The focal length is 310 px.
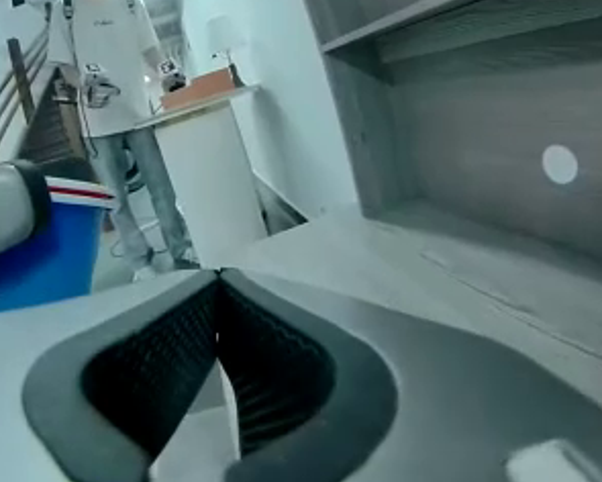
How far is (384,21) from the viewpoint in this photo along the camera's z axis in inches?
12.69

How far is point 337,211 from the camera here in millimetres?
701

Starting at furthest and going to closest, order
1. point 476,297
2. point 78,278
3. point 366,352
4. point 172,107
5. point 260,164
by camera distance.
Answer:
1. point 260,164
2. point 172,107
3. point 476,297
4. point 78,278
5. point 366,352

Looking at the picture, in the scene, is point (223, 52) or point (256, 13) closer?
point (256, 13)

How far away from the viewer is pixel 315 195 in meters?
1.31

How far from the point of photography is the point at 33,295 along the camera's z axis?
0.296ft

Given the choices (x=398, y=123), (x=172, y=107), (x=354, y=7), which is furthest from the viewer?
(x=172, y=107)

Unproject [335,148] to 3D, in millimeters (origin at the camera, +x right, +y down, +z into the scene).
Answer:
(116, -282, 953)

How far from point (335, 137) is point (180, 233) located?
959 mm

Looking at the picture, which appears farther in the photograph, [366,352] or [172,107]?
[172,107]

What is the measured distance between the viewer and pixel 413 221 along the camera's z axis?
585mm

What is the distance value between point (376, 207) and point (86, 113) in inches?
45.41

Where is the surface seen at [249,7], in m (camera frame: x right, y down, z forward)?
(-0.174, -0.953, 1.017)

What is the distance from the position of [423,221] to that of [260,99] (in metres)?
1.19

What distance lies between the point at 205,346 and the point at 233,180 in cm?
100.7

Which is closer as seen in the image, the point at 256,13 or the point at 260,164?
the point at 256,13

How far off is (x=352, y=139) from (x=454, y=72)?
21.7cm

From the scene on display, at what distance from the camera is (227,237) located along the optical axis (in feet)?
3.70

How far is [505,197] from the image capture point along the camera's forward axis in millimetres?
456

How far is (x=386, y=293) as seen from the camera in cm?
44.6

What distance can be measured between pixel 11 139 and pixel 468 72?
4246mm

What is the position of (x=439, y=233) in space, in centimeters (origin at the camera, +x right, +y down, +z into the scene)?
(22.9, -0.3, 52.8)

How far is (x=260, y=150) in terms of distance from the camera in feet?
6.16
